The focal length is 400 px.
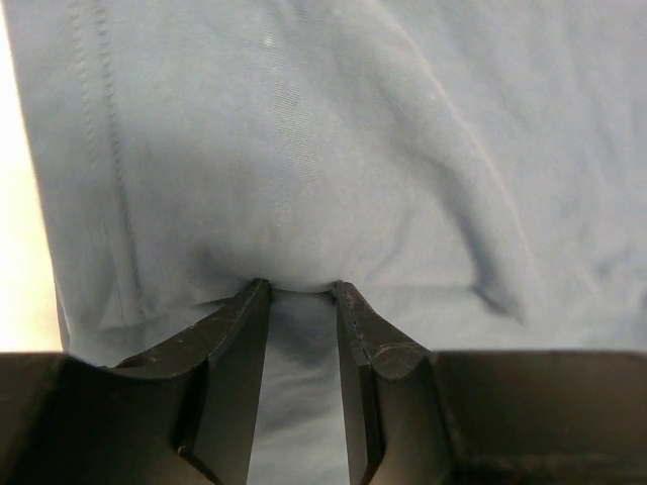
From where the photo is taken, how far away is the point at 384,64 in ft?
0.438

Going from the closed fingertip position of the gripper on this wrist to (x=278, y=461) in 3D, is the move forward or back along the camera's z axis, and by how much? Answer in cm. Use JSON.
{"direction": "forward", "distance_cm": 2.1}

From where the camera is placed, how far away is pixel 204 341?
0.289 feet

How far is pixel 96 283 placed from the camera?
4.90 inches

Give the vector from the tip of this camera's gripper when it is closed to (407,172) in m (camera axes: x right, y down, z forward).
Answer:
(0.040, -0.045, 0.001)

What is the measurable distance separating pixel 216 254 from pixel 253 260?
1.2cm

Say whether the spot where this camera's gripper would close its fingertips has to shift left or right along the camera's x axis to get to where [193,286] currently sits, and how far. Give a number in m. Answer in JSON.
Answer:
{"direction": "left", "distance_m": 0.036}

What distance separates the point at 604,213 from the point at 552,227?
2.8 centimetres

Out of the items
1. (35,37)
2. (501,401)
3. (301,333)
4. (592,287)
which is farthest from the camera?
(592,287)

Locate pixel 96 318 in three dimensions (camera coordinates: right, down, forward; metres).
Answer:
(-0.070, 0.023, 0.126)

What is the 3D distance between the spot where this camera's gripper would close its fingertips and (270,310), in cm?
1.4

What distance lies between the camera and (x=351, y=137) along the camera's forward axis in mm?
140

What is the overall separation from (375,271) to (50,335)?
11.5 cm

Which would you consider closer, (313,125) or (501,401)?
(501,401)

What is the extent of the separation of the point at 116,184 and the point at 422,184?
0.107 m

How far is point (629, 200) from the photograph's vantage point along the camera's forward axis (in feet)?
0.589

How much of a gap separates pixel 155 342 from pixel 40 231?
0.050 meters

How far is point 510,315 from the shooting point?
0.580ft

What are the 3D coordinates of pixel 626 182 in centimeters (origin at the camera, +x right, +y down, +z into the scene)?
(14.0, -2.9, 17.6)

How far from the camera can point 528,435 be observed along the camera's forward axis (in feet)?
0.100

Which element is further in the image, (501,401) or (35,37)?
(35,37)

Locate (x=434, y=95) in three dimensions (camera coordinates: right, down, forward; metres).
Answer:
(0.042, -0.054, 0.142)

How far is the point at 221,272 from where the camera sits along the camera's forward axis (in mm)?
137

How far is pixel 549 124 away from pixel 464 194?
51 mm

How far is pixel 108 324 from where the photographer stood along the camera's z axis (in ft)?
0.417

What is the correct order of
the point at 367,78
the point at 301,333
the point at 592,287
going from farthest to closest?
the point at 592,287 > the point at 301,333 > the point at 367,78

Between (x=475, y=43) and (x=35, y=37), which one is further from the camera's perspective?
(x=475, y=43)
